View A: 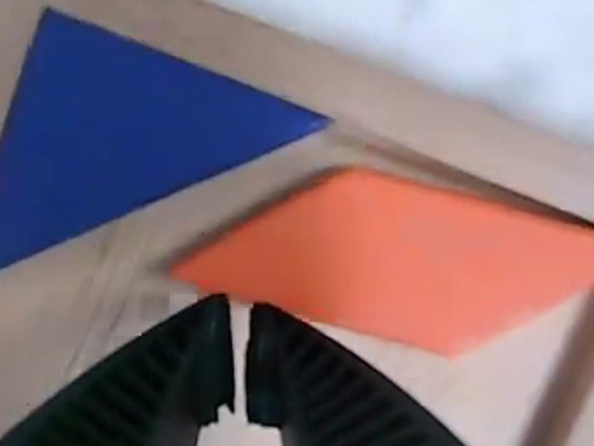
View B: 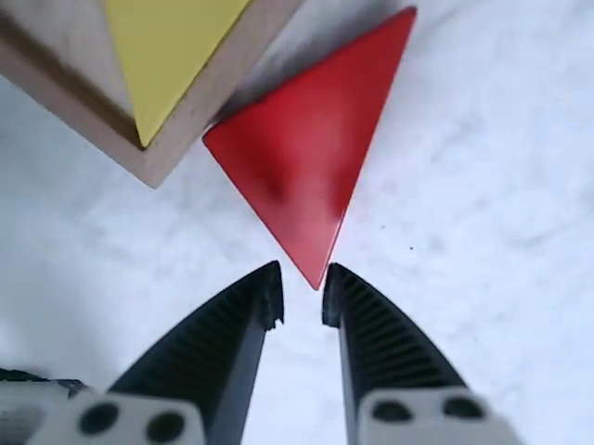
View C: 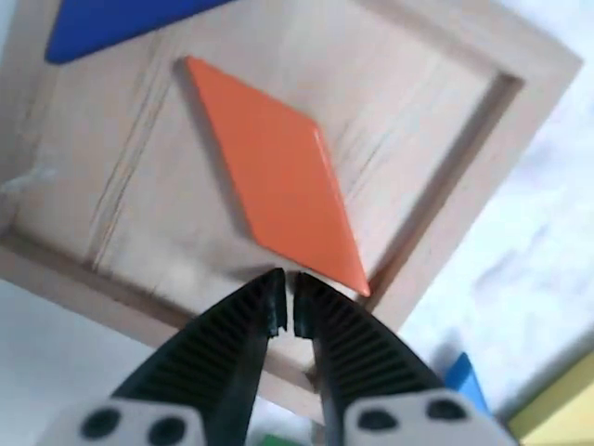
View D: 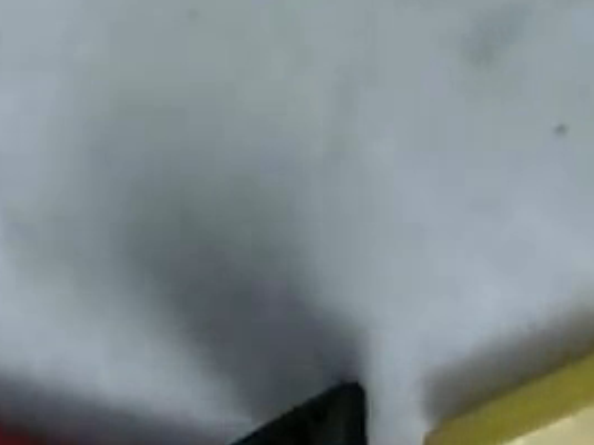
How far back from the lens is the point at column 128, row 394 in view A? Maybe 4.1 inches.
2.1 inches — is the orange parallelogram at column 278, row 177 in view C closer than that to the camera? no
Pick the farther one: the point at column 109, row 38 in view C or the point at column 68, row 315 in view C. Looks like the point at column 68, row 315 in view C.
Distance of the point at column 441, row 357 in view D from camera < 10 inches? yes
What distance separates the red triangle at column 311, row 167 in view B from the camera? Around 5.2 inches.
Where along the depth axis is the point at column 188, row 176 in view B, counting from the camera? 5.8 inches or so.
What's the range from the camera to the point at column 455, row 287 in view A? Close to 5.5 inches.
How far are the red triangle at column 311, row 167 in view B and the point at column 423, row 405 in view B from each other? It's about 3.0 inches.
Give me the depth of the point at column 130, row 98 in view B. Close to 5.2 inches.
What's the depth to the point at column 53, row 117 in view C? Roughly 4.7 inches.
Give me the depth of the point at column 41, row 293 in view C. Estimated at 5.2 inches.
